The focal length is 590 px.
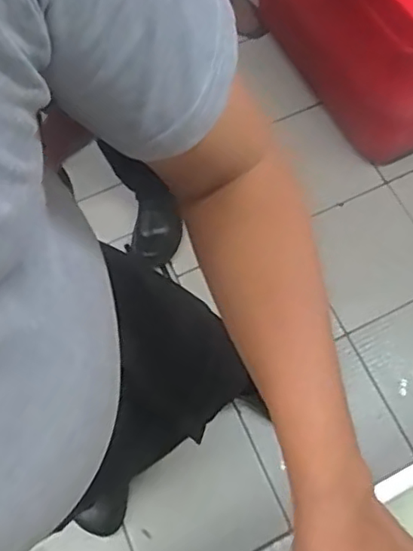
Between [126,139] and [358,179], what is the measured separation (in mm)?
1392

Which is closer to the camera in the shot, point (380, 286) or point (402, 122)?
point (402, 122)

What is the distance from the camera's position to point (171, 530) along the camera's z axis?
4.266 ft

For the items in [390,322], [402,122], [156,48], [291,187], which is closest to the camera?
[156,48]

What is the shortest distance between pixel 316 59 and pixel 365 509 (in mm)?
1268

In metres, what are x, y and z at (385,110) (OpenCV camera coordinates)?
(0.419, -0.388, 1.323)

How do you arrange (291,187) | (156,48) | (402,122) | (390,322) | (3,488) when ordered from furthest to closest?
(390,322) → (402,122) → (291,187) → (3,488) → (156,48)

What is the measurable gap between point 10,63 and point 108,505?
1.237m

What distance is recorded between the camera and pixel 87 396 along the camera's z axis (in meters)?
0.374

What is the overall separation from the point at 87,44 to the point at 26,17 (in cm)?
3.9

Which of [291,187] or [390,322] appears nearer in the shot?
[291,187]

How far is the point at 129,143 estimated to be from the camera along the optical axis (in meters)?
0.321

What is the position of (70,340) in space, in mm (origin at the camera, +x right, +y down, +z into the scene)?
(-77, 35, 354)

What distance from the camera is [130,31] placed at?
0.860ft

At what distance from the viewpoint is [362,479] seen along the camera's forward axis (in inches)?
14.40

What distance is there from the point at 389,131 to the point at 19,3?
1.294 metres

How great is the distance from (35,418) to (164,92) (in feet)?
0.599

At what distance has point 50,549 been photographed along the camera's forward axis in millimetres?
1302

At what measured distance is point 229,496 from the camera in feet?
4.307

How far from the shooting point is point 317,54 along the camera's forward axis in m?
1.395

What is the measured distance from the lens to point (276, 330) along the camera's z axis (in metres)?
0.395

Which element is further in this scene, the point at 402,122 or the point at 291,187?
the point at 402,122

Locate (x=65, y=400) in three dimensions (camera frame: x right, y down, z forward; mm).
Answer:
(-78, 67, 351)
